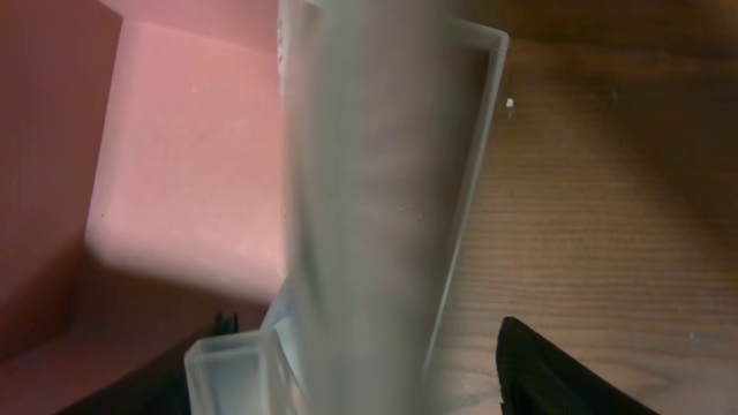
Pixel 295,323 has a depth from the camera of 22.2 cm.
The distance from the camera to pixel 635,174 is 21.8 cm.
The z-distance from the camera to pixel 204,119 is 21.3 cm.
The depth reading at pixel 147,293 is 22.3 cm.
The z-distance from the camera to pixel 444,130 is 21.4 cm.
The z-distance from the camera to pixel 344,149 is 21.2 cm.
